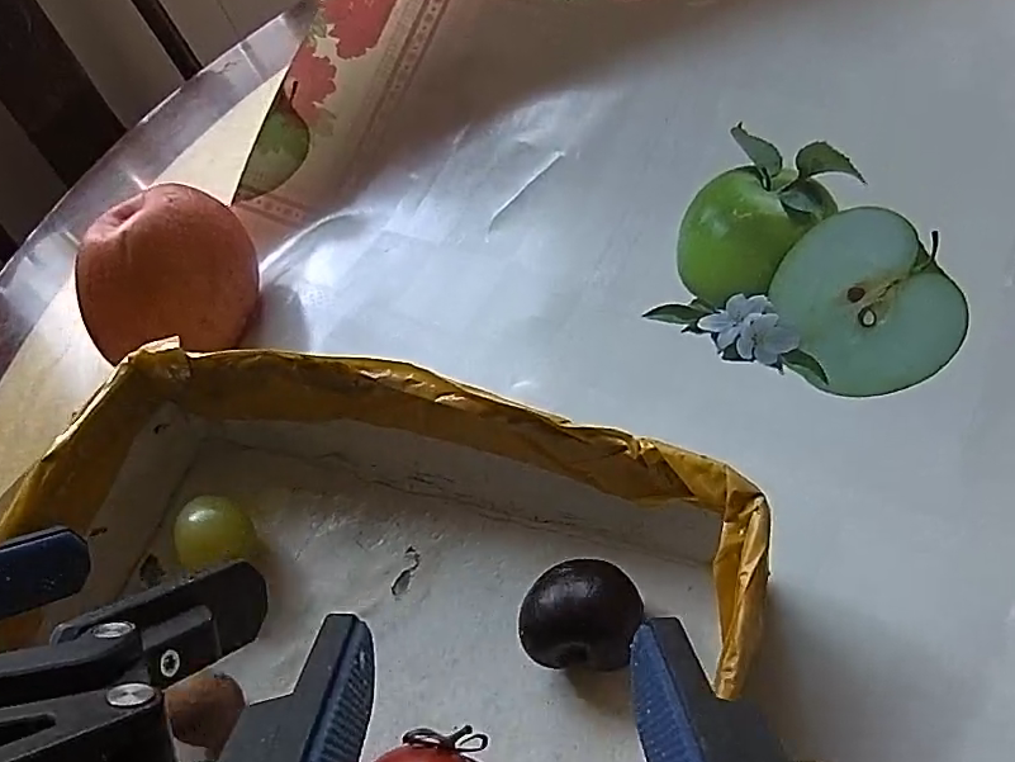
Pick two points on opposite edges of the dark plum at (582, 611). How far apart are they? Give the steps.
Physical span ≈ 2.5 cm
Edges: (580, 670), (584, 557)
Apparent span = √((584 − 580)² + (670 − 557)²) = 113 px
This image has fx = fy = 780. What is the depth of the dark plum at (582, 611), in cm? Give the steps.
Distance from the camera = focal length × physical span ÷ apparent span = 780 × 2.5 ÷ 113 = 17.3 cm
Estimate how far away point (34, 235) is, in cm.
48.7
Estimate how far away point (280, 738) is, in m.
0.088
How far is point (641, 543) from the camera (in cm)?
18.3
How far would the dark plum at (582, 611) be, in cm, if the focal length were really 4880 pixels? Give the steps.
Distance from the camera = focal length × physical span ÷ apparent span = 4880 × 2.5 ÷ 113 = 108.0 cm
